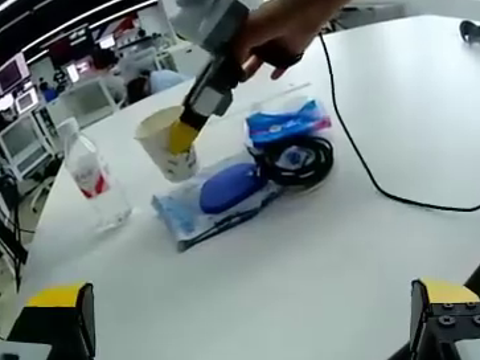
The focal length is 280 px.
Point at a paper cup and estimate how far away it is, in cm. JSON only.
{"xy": [154, 131], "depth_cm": 33.5}
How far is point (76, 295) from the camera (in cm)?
8.9
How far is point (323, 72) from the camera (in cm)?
75.5
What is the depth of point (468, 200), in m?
0.246
